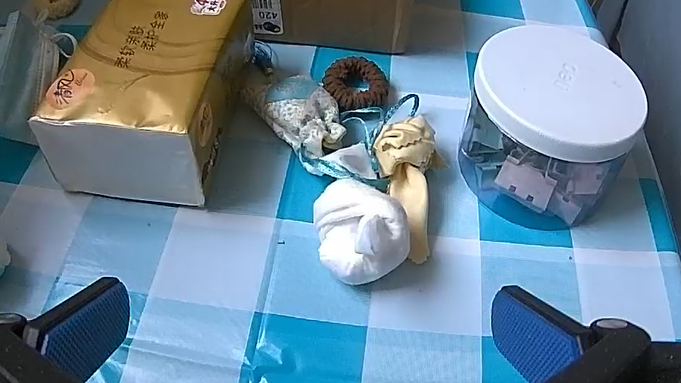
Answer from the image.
Query: Shove the dark-brown scrunchie toward the jar: does it go left or right in this picture? Answer in JSON.
Result: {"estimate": "right"}
Query: After releasing the jar, which way in the camera image should the wrist move to get to the dark-brown scrunchie, left or right? Answer in JSON.
Result: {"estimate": "left"}
Query: The jar is bigger than the dark-brown scrunchie in real life: true or false? Answer in JSON.
Result: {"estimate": "true"}
Query: Would the gripper need to open wider for the jar than for the dark-brown scrunchie? Answer in JSON.
Result: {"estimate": "yes"}
